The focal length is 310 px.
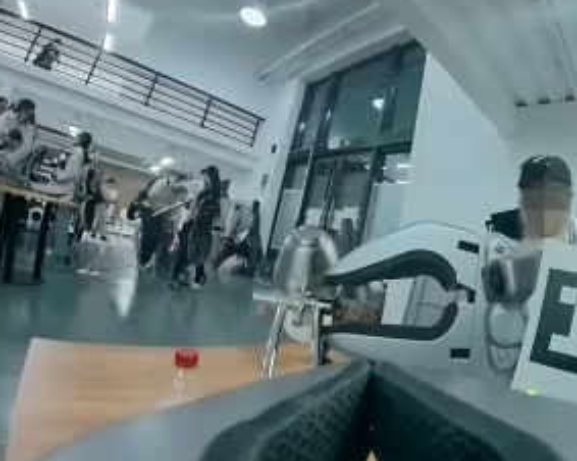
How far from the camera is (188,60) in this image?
16.413ft

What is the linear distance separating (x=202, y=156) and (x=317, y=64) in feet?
8.46

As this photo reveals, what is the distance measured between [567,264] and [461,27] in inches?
88.73

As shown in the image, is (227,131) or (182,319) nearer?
(182,319)

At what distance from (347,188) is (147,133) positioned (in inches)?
136.62

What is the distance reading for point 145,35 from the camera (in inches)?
180.51

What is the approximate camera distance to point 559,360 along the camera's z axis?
109 millimetres

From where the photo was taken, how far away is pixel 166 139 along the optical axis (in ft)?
17.18

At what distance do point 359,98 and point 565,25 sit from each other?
330.7cm

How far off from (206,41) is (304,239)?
19.706ft

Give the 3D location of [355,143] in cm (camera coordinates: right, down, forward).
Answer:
(92.6, -124.4, 420.5)

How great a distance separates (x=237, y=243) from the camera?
17.631ft

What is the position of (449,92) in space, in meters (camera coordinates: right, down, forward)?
(1.735, -1.559, 2.908)

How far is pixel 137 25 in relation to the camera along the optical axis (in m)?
4.48

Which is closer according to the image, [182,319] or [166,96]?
[182,319]

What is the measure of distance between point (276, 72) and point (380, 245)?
591.9cm

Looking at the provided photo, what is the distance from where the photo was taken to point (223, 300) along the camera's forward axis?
11.310 feet

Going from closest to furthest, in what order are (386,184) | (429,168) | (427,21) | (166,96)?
(427,21)
(429,168)
(386,184)
(166,96)

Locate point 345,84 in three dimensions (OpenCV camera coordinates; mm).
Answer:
(856, -2400, 4678)

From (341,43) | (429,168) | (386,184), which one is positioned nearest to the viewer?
(429,168)

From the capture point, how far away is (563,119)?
6.277ft

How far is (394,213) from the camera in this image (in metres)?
3.56

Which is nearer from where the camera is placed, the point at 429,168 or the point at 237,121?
the point at 429,168
